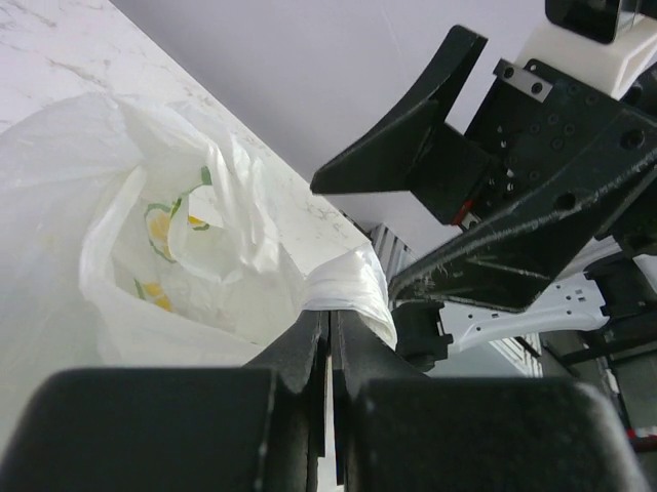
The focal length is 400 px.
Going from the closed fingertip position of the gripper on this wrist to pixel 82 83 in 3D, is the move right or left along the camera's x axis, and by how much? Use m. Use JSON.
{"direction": "left", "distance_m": 0.323}

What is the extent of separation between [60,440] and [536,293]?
0.206 meters

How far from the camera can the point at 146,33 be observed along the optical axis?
0.669 meters

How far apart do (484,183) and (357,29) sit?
484mm

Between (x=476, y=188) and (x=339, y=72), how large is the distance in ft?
1.642

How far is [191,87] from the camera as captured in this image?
0.646 metres

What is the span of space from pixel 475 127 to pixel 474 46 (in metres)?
0.045

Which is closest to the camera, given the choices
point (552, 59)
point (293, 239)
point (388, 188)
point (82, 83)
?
point (552, 59)

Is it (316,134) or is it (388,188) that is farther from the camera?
(316,134)

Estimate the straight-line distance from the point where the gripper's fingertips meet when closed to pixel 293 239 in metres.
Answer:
0.495

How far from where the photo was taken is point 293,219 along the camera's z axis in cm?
66.0

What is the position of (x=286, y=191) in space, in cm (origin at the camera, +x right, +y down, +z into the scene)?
(-8.1, -9.6, 68.4)

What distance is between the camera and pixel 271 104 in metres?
0.722

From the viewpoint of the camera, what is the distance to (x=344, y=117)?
27.78 inches

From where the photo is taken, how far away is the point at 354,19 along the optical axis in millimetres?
605

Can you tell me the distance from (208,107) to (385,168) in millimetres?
507

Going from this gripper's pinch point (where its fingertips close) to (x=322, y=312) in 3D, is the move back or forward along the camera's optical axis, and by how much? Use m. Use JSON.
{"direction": "back", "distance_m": 0.028}

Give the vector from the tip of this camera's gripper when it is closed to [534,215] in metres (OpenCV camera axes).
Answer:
(0.085, -0.032, 0.018)

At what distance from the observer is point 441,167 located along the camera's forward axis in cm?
24.7

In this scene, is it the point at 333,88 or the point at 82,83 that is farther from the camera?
the point at 333,88

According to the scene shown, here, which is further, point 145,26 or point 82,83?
point 145,26

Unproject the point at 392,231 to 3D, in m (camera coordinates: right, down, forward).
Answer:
(0.123, -0.034, 0.849)

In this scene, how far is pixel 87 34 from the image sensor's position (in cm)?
55.5

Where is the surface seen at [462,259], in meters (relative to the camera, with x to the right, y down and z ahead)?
(0.055, 0.005, 0.173)

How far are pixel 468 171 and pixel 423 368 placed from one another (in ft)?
1.197

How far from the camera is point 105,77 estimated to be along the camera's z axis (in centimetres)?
54.0

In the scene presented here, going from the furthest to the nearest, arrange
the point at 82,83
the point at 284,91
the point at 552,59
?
the point at 284,91 > the point at 82,83 > the point at 552,59
